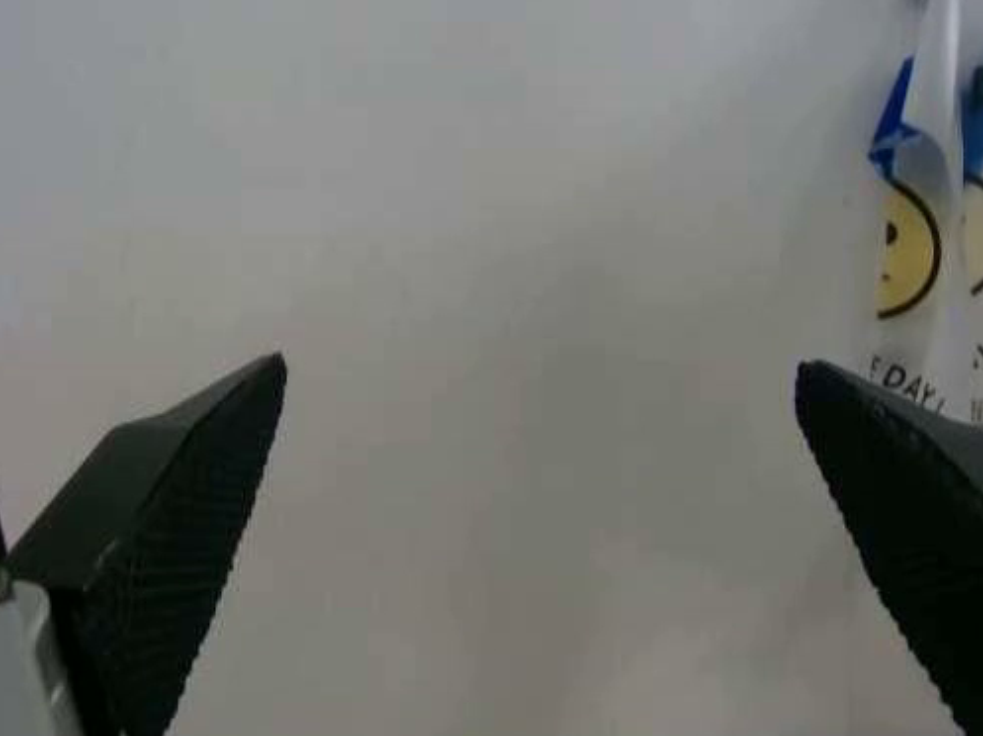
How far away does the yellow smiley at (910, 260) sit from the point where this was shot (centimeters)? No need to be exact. approx. 49 cm
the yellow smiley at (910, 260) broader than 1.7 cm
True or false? true
